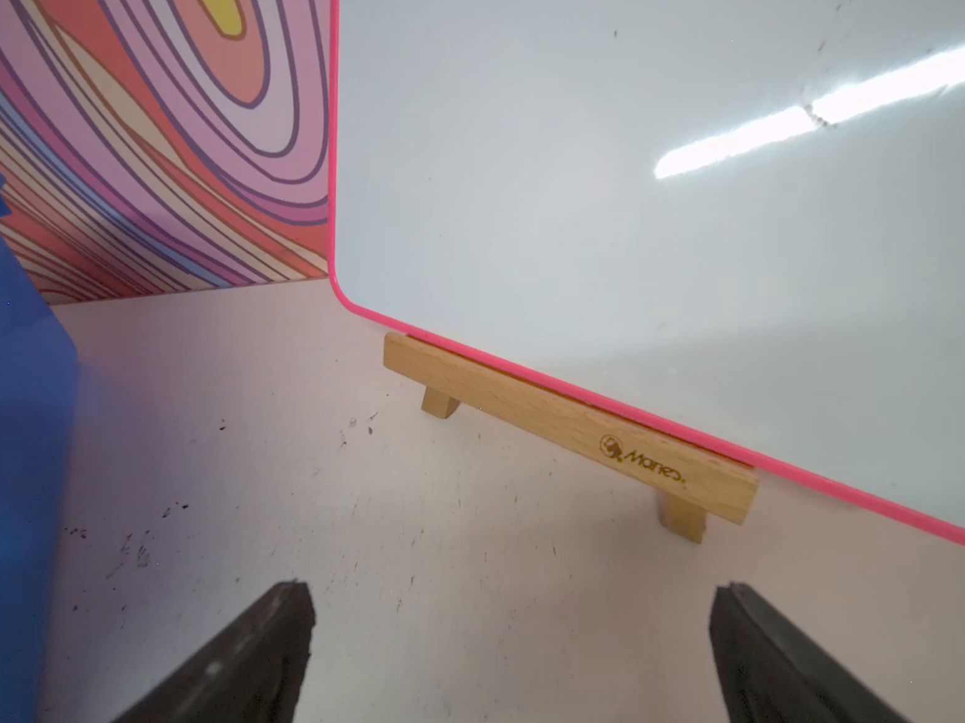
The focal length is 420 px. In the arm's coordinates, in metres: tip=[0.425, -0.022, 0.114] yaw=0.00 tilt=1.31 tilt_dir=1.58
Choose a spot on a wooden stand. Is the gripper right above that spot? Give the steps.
Wooden stand: at (702, 483)
Where the gripper would land: (530, 717)
Gap right in the picture ~ 0.070 m
Gap up in the picture ~ 0.060 m
Picture right, in the arm's axes = (cos(yaw), sin(yaw)) = (cos(0.00), sin(0.00)) = (1.000, 0.000)
Picture up, in the arm's axes = (-sin(yaw), cos(yaw)) = (0.000, 1.000)
Move = gap right * picture right + gap up * picture up = 0.070 * (1.000, 0.000) + 0.060 * (0.000, 1.000) = (0.070, 0.060) m
Target = tip + move = (0.425, -0.022) + (0.070, 0.060) = (0.495, 0.038) m
Distance to move = sqrt(0.070**2 + 0.060**2) = 0.092 m
Lined up (within 0.02 m)? 0.092 >= 0.02, so no
